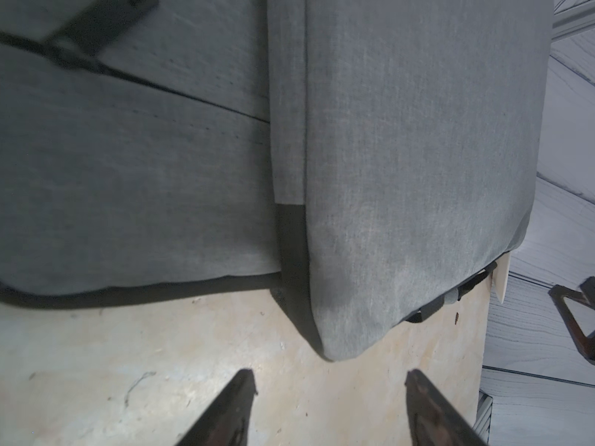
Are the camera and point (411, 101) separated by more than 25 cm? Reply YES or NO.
NO.
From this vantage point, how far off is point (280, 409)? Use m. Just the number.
0.176
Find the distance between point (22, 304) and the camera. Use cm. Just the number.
8.5
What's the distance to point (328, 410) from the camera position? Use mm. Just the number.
209
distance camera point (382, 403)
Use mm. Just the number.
261
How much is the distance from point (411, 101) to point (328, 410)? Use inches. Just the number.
8.9
